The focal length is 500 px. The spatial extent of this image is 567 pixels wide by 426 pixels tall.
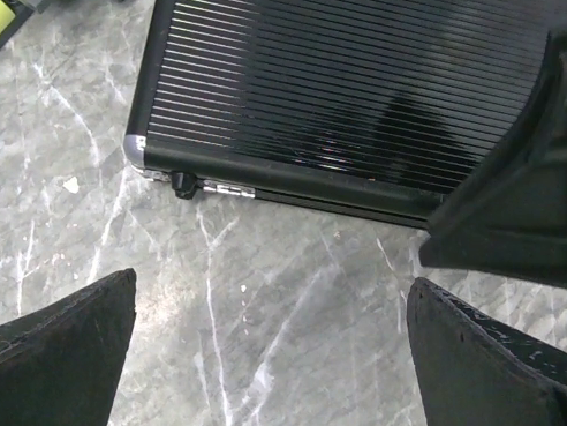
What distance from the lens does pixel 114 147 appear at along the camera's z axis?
34.7 cm

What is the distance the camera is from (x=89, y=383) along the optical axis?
0.12 metres

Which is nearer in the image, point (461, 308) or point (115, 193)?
point (461, 308)

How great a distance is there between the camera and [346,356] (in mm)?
340

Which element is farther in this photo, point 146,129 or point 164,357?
point 164,357

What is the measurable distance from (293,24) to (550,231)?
18.7 cm

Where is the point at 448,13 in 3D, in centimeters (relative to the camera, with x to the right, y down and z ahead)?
(10.5, -12.7, 31.7)

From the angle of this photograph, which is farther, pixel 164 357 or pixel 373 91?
pixel 164 357

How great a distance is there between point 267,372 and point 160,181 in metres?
0.15

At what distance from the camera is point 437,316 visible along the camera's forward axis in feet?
0.39

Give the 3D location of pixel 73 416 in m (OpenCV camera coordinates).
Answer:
(-0.046, 0.044, 0.107)

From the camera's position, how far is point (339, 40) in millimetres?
306

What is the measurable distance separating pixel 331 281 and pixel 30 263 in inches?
7.96

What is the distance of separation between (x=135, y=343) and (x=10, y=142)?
0.16 meters

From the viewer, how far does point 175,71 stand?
0.960 feet

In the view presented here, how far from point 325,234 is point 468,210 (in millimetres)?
134

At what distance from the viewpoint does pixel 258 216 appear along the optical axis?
0.35 metres

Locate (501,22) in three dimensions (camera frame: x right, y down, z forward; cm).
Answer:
(14.1, -12.2, 32.0)

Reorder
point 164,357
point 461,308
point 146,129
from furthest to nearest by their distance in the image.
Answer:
1. point 164,357
2. point 146,129
3. point 461,308

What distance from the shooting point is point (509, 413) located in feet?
0.26

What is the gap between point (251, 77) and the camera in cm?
29.7

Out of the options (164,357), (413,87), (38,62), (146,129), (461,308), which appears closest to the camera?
(461,308)

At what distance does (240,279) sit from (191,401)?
3.36 inches
